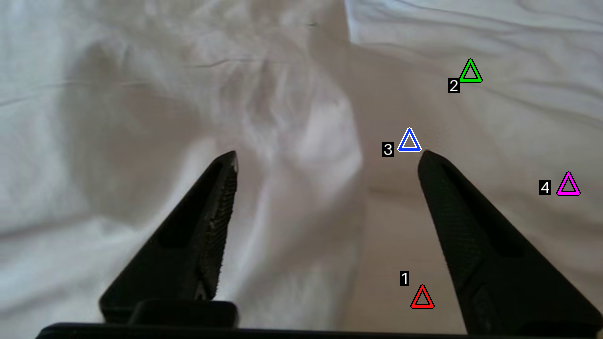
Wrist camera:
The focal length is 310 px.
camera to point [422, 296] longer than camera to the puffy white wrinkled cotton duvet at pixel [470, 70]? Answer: no
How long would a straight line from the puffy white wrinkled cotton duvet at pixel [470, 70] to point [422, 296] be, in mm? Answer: 195 millimetres
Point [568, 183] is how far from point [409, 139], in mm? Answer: 114 millimetres
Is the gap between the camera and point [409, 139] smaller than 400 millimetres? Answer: yes
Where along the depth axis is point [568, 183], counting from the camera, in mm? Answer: 208 millimetres
